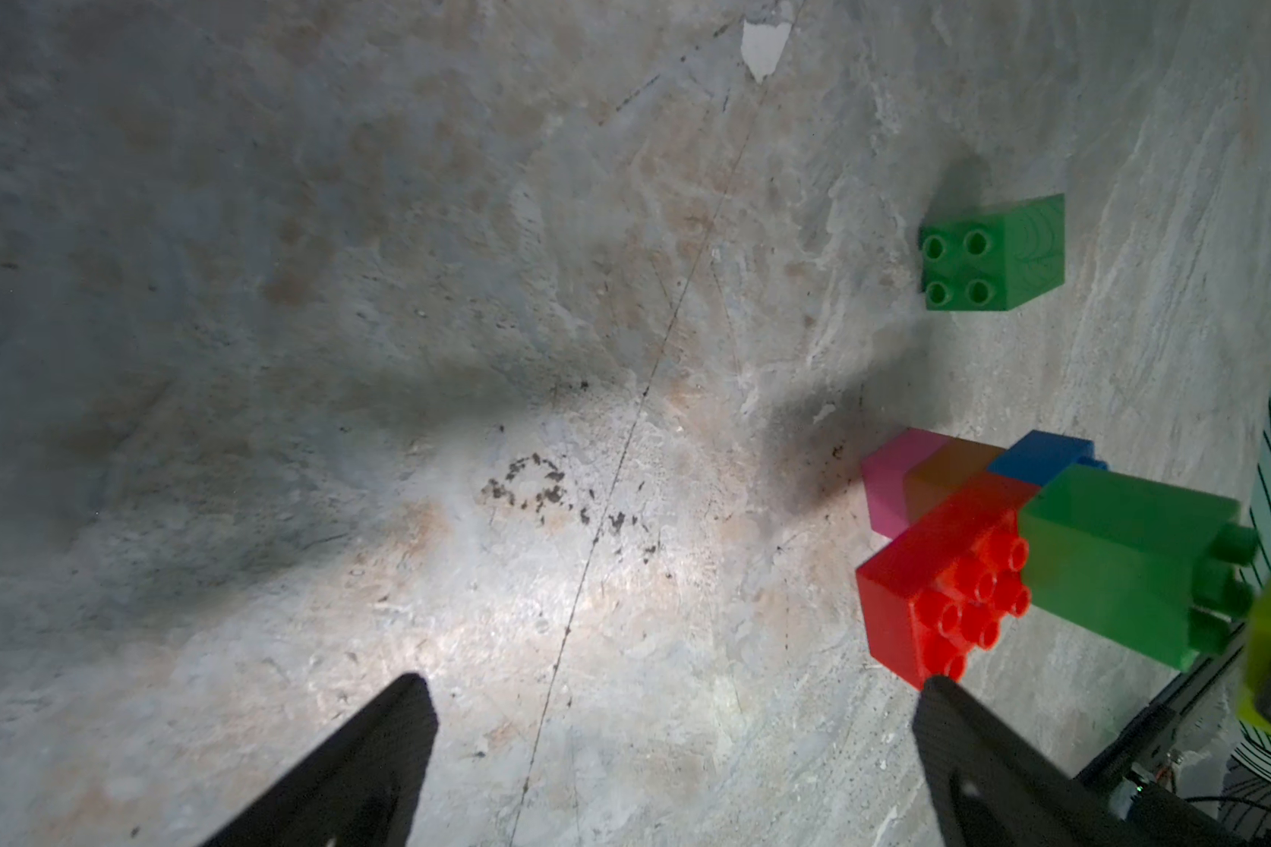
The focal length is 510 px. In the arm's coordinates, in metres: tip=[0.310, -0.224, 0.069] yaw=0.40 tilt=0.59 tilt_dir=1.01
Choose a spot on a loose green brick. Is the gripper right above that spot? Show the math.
Loose green brick: pixel (990, 252)
Where the gripper would land: (570, 557)
Error right in the picture ≈ 0.145 m
Error up in the picture ≈ 0.087 m
Picture right, in the arm's axes = (cos(yaw), sin(yaw)) = (cos(0.40), sin(0.40)) = (0.921, 0.389)
Picture up, in the arm's axes = (-sin(yaw), cos(yaw)) = (-0.389, 0.921)
Move = error right × picture right + error up × picture up = 0.145 × (0.921, 0.389) + 0.087 × (-0.389, 0.921) = (0.100, 0.137) m
Target = tip + move = (0.310, -0.224) + (0.100, 0.137) = (0.410, -0.087) m
Distance to move = √(0.100² + 0.137²) = 0.170 m
Lined up (within 0.02 m)? 0.170 ≥ 0.02, so no
